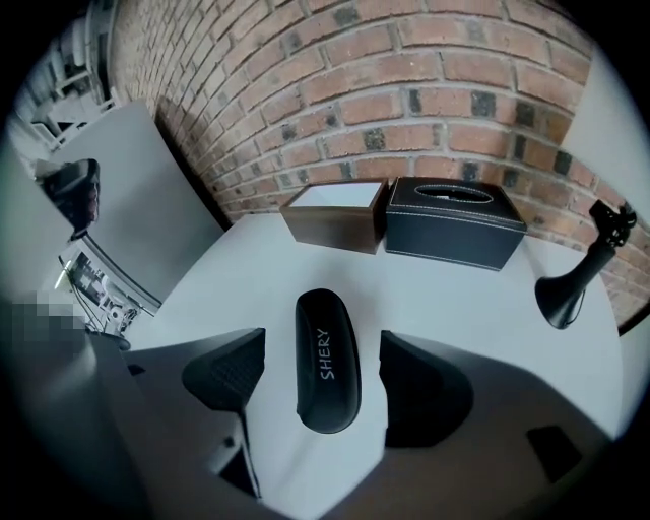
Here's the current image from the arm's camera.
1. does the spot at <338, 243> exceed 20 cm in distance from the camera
Yes.
